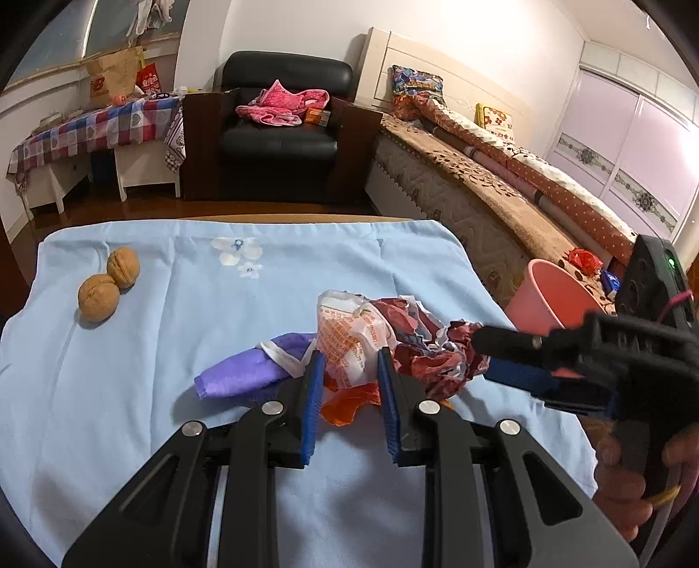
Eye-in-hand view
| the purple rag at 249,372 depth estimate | 133 mm |
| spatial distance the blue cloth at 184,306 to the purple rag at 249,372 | 92 mm |
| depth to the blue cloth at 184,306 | 178 mm |
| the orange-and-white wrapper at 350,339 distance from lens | 122 mm |
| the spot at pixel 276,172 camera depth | 1130 mm |
